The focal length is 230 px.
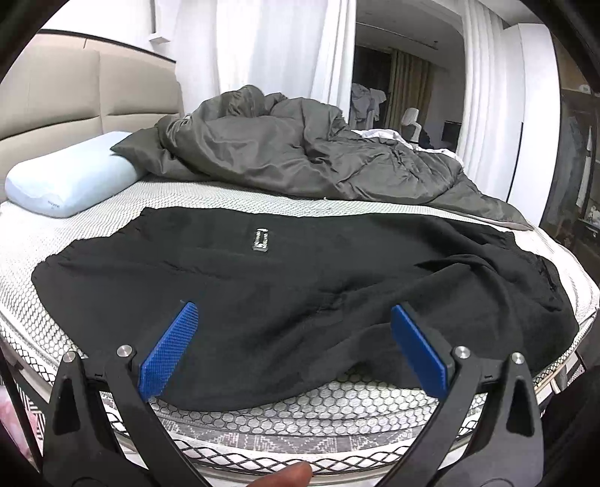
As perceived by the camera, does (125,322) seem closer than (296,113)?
Yes

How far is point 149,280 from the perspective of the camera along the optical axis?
10.94 inches

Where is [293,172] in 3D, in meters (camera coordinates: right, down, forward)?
(-0.003, -0.217, 0.734)

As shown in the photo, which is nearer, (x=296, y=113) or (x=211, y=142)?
(x=211, y=142)

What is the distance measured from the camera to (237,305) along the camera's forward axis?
0.26 meters

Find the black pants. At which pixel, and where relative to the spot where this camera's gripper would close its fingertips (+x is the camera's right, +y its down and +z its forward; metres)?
(300, 292), offset (0.009, 0.032, 0.158)

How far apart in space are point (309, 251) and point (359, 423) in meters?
0.30

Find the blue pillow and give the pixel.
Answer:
(68,184)

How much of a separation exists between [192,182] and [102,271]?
585 mm

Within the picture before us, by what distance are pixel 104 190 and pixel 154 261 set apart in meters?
0.46

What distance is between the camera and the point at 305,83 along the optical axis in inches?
82.93

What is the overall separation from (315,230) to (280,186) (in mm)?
292

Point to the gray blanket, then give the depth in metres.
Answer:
(300, 154), 0.813 metres

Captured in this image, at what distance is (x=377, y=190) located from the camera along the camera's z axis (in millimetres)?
776

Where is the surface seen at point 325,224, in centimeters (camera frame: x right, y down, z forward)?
(7.0, -3.3, 51.4)

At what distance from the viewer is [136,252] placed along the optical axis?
331 millimetres

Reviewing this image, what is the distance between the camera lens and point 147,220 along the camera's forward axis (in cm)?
43.8

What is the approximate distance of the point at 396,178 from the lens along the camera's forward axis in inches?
32.72

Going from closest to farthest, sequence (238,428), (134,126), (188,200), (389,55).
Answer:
(238,428), (188,200), (134,126), (389,55)

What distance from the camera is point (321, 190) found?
72.8 centimetres

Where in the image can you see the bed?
(338, 408)
